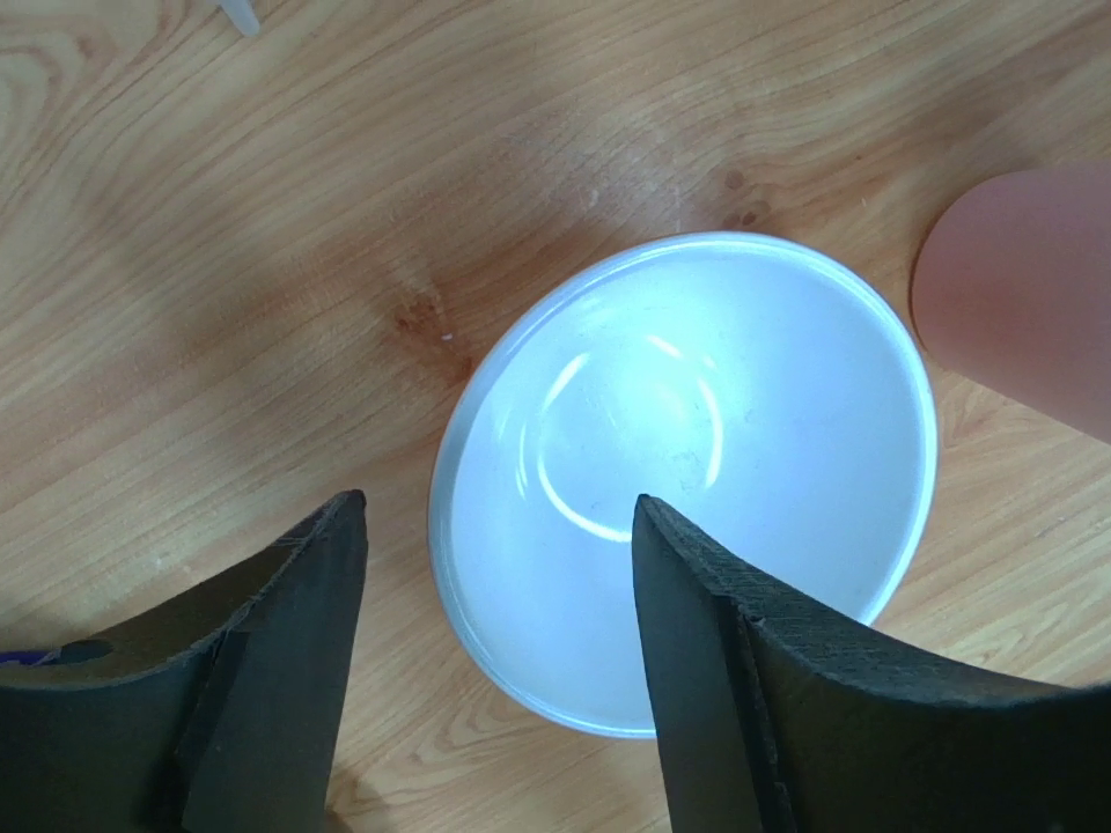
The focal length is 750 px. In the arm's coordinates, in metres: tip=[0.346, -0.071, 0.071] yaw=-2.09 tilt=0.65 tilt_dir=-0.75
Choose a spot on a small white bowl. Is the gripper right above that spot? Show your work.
Small white bowl: pixel (706, 380)
Where the gripper would land: (483, 483)
Error right in the image: about 0.062 m
Error up in the image: about 0.019 m
Image right, in the arm's axes = (cos(yaw), sin(yaw)) = (cos(-2.09), sin(-2.09)) = (-0.496, -0.868)
Image up, in the arm's axes = (-sin(yaw), cos(yaw)) = (0.868, -0.496)
Move = error right * image right + error up * image up = 0.062 * (-0.496, -0.868) + 0.019 * (0.868, -0.496) = (-0.014, -0.063) m
Target = tip + move = (0.346, -0.071) + (-0.014, -0.063) = (0.332, -0.134) m
Distance to move = sqrt((-0.014)^2 + (-0.063)^2) = 0.065 m
Lined up (within 0.02 m)? 0.065 >= 0.02, so no
